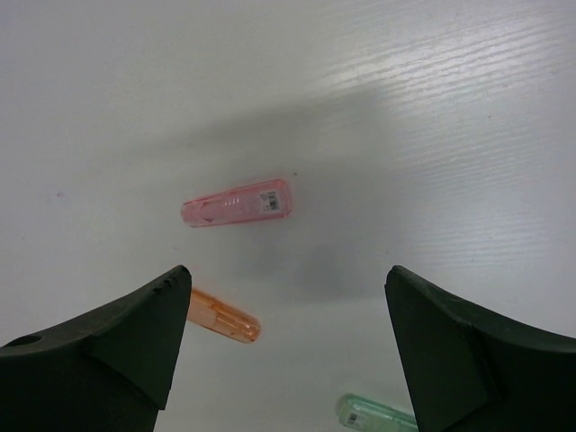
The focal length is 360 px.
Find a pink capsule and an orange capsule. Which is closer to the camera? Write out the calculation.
Pink capsule: at (238, 203), depth ≈ 24.4 cm
Orange capsule: at (223, 319), depth ≈ 28.0 cm
Depths: 24.4 < 28.0
Answer: pink capsule
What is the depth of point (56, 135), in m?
0.270
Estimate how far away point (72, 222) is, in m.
0.292
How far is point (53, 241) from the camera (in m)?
0.302
